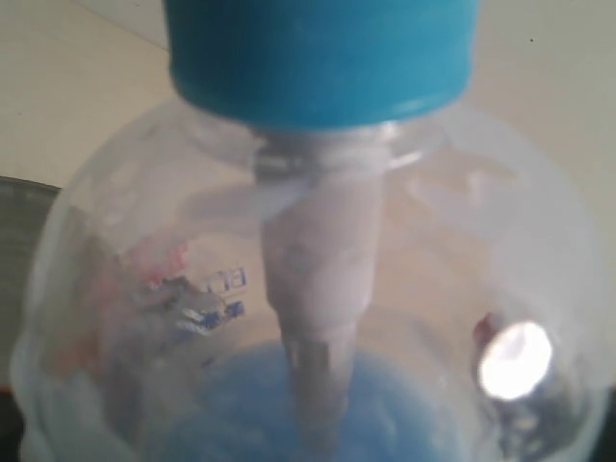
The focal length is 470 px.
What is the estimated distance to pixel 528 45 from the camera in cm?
38.0

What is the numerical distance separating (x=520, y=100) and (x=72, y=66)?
0.407 m

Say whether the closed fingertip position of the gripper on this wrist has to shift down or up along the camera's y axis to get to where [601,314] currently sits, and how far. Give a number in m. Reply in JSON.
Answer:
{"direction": "down", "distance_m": 0.055}

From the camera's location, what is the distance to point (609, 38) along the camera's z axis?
1.167 feet

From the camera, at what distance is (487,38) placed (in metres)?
0.390

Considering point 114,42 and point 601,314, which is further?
point 114,42

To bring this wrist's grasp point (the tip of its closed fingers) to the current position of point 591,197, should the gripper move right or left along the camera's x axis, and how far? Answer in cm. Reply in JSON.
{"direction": "right", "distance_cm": 24.9}

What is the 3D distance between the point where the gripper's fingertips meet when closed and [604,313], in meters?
0.399

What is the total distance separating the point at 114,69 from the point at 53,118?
0.115 metres

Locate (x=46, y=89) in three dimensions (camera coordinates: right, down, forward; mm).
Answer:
(-223, -106, 412)

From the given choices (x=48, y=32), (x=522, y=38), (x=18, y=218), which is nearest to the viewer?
(x=18, y=218)

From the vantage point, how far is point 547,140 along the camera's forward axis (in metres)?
0.412

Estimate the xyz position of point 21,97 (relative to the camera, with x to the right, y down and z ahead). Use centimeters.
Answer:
(-23.3, -9.4, 39.2)

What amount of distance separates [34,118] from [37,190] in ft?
0.342

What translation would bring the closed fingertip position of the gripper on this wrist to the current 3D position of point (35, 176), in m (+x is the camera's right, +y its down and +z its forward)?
(-0.186, -0.058, 0.206)

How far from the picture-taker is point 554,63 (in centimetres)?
37.9

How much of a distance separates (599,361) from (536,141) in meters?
0.184

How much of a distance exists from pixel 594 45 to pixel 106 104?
0.401 meters

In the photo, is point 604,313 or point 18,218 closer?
point 18,218

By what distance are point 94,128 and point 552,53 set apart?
371mm

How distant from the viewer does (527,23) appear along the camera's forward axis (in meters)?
0.373

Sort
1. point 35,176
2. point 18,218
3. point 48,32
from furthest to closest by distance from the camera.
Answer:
point 48,32, point 35,176, point 18,218

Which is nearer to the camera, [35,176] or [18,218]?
[18,218]

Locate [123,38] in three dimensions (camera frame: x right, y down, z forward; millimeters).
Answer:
(-203, -194, 533)

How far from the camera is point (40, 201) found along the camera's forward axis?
295mm

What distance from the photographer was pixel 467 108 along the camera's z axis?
1.404 feet

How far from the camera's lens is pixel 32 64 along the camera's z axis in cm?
43.6
